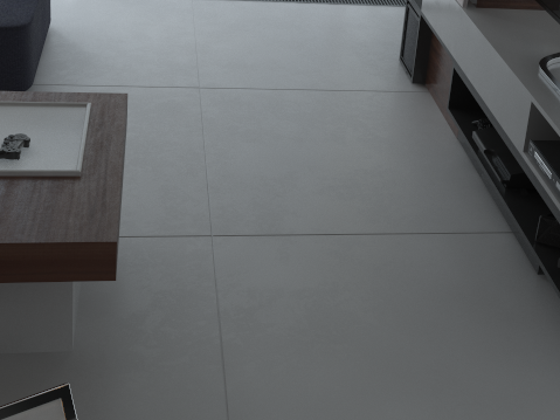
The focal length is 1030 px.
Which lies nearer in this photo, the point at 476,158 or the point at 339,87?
the point at 476,158

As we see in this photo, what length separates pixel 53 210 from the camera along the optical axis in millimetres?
2447

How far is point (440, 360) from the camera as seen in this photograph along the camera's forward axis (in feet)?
8.55

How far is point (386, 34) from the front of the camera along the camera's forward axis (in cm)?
461

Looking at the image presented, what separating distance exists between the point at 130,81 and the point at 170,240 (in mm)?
1136

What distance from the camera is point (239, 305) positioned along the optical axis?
276 cm

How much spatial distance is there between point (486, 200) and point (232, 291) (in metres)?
0.97

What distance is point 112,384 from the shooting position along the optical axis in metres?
2.48

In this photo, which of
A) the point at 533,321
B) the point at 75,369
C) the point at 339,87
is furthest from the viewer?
the point at 339,87

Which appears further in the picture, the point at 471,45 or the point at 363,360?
the point at 471,45

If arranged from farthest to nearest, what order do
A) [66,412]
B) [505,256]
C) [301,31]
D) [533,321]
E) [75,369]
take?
1. [301,31]
2. [505,256]
3. [533,321]
4. [75,369]
5. [66,412]

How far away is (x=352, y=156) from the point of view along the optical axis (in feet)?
11.6

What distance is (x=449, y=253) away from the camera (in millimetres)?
3034

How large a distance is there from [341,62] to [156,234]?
5.04ft

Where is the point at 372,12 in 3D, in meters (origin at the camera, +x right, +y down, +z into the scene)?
(0.44, -0.94, 4.87)

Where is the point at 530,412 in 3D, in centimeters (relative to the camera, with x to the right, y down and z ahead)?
(58, 46, 246)

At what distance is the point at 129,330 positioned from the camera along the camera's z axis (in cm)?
265

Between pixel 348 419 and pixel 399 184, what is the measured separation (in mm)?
1131

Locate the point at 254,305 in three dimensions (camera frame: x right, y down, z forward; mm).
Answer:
(-63, 241, 2762)

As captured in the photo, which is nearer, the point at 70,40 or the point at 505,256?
the point at 505,256

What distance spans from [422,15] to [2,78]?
61.5 inches

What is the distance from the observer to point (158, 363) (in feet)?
8.36

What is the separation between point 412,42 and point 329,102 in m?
0.48
